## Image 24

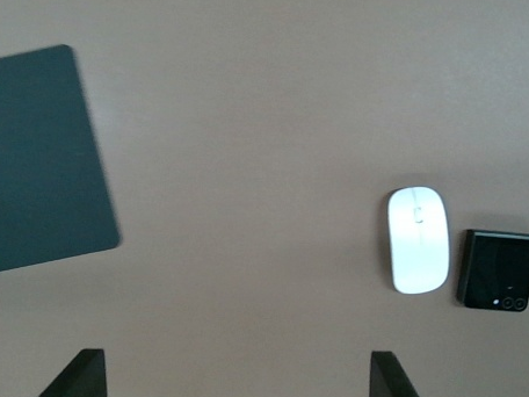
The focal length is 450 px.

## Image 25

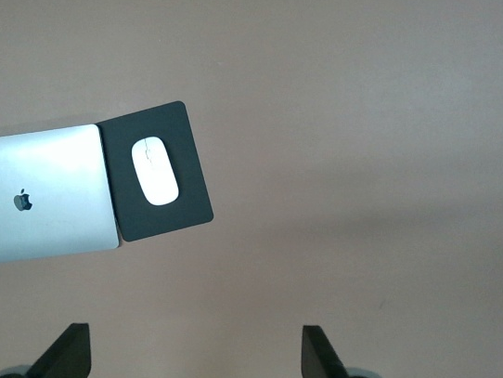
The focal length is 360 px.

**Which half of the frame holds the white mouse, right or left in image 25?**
Left.

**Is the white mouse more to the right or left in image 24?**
Right.

